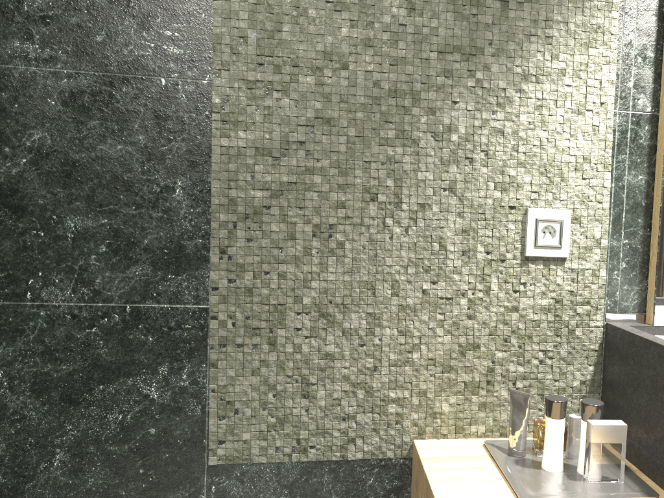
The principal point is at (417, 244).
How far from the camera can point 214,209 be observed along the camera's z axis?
139cm

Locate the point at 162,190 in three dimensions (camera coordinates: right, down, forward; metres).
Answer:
(-0.62, -0.13, 1.37)

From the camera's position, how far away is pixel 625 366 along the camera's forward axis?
4.79 feet

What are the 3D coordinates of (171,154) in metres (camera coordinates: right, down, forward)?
(-0.59, -0.22, 1.37)

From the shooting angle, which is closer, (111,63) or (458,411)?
(111,63)

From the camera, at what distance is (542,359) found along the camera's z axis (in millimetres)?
1546

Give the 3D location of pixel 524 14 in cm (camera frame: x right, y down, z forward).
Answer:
(28, -60, 148)

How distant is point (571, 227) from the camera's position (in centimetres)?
153

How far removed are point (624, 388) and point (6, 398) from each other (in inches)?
59.6

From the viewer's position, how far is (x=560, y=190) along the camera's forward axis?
5.00 feet

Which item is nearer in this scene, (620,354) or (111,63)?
(111,63)

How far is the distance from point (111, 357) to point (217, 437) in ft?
1.06

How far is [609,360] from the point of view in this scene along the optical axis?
154cm

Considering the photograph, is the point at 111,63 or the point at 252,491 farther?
the point at 252,491

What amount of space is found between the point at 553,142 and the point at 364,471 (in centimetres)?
100

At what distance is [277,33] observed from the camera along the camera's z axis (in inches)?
54.7

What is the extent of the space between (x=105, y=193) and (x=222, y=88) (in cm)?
37

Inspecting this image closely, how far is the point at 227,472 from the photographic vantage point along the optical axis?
1.44 m

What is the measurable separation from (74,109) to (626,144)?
4.58ft

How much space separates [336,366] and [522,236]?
23.4 inches

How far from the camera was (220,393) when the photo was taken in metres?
1.42
